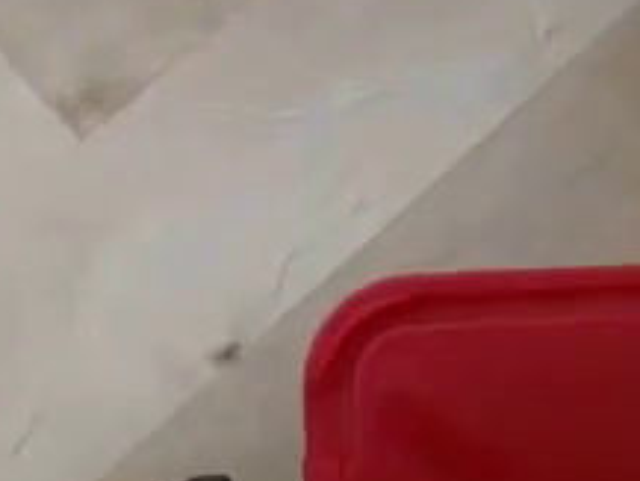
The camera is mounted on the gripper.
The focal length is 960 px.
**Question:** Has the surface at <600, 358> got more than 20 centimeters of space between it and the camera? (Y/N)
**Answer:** N.

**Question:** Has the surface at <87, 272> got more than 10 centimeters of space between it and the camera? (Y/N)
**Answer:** Y.

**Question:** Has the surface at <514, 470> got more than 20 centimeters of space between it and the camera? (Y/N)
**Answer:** N.

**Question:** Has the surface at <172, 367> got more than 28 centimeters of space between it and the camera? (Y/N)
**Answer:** N.

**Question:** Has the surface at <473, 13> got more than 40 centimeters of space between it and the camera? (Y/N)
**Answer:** N.

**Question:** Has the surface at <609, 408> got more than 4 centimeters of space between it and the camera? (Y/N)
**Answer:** Y.

